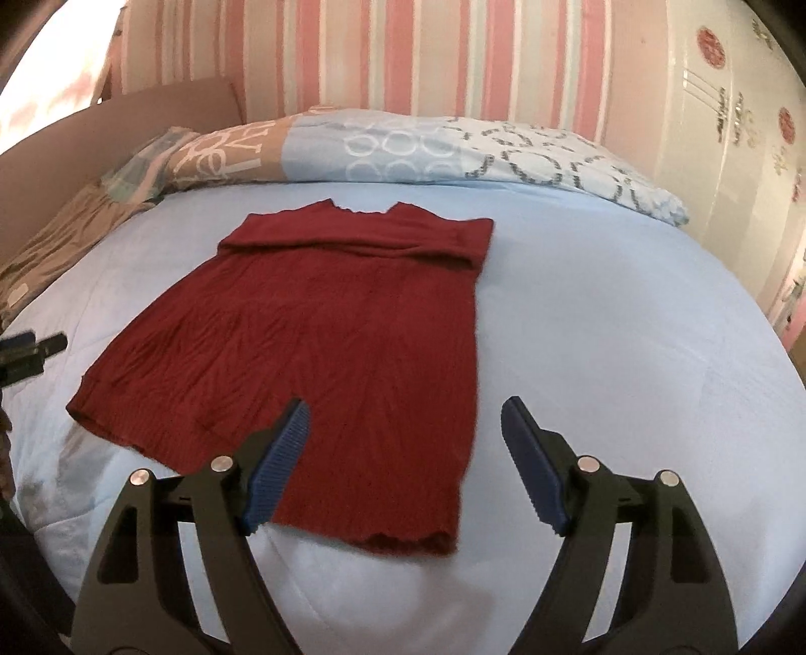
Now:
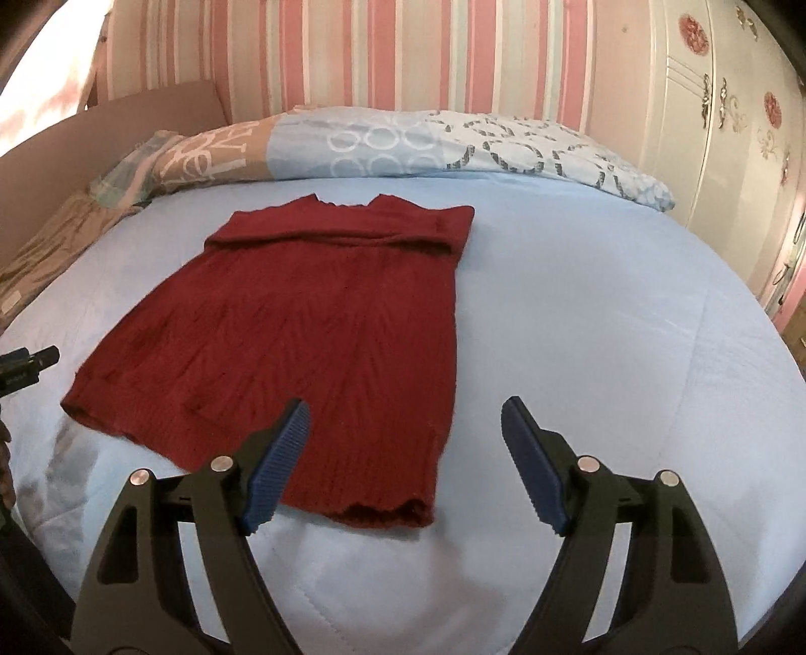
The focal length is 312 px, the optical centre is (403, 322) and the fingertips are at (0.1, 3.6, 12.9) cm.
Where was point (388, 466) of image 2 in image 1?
[411, 494]
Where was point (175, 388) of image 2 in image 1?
[186, 400]
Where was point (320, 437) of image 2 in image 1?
[339, 460]
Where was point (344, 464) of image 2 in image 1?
[366, 491]
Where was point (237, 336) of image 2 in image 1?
[251, 348]
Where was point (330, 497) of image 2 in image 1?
[351, 524]
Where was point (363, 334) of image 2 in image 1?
[382, 351]
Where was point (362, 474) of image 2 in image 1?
[385, 502]
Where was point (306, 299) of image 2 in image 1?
[323, 311]
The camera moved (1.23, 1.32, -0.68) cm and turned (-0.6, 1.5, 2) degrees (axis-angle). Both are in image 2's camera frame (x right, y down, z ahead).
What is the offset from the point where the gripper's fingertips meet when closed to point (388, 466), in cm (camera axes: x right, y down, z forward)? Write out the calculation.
In image 1: (411, 494)
Lens distortion: too large to triangulate
Depth ≈ 17.3 cm
Right of the camera ≈ -0.9 cm
Down from the camera ≈ 8.6 cm
From the fingertips = (right, down, depth) - fingertips = (-0.9, 8.6, 17.3) - (0.1, 3.6, 12.9) = (-1.0, 5.0, 4.4) cm
Between the fingers? no
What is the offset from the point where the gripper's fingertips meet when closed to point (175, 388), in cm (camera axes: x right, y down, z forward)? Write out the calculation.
In image 1: (186, 400)
Lens distortion: too large to triangulate
Depth ≈ 22.2 cm
Right of the camera ≈ -20.6 cm
Down from the camera ≈ 6.0 cm
From the fingertips = (right, down, depth) - fingertips = (-20.6, 6.0, 22.2) - (0.1, 3.6, 12.9) = (-20.7, 2.4, 9.3) cm
Between the fingers? no
